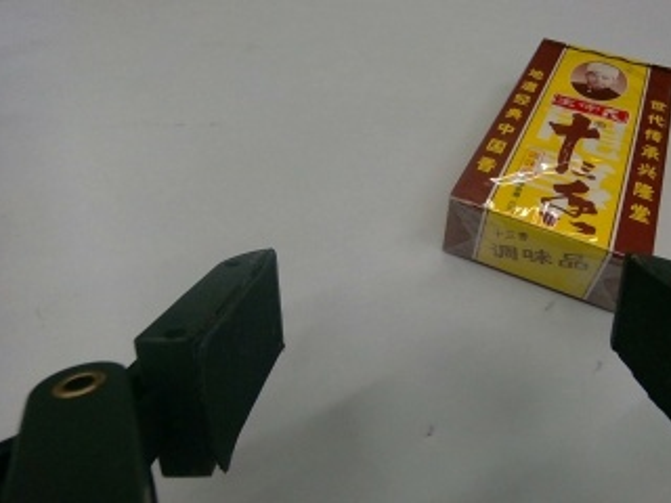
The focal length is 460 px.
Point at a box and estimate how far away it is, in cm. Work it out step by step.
Pixel: (554, 198)
Opposite edges: (486, 134), (660, 196)
Apparent size = √((660 - 486)² + (196 - 134)²) = 185 px
True size ≈ 5.8 cm
Depth = focal length × true size / apparent size = 460 × 5.8 / 185 = 14.4 cm
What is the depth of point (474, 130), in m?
0.198
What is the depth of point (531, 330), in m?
0.135
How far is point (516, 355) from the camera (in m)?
0.130
